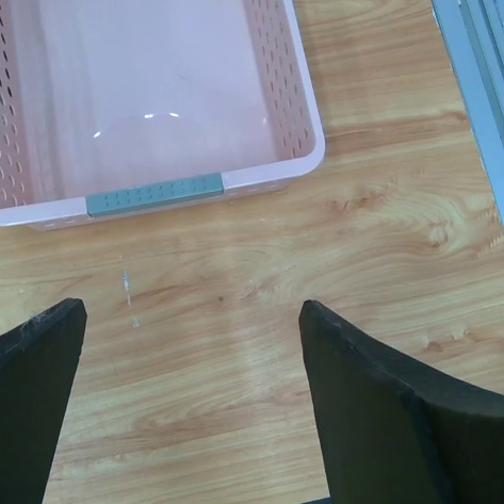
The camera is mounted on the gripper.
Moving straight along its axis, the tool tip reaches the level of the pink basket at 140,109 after 23.6 centimeters.
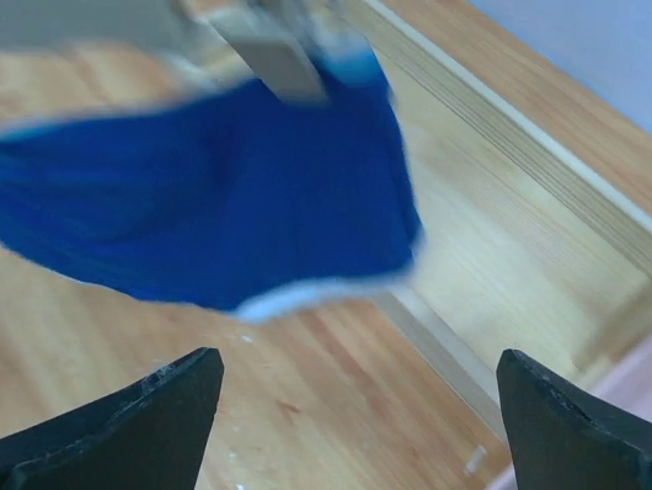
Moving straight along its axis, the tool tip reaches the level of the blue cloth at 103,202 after 10.4 centimeters.
